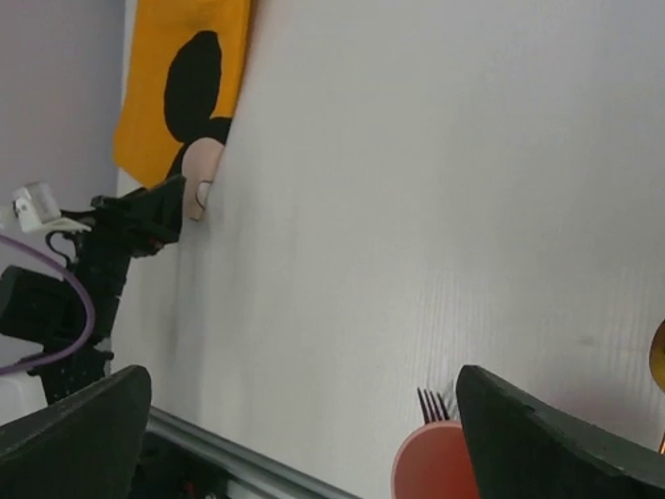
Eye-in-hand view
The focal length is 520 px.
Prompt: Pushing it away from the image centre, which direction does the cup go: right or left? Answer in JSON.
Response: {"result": "right"}

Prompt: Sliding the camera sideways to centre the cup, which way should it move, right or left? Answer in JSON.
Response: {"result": "right"}

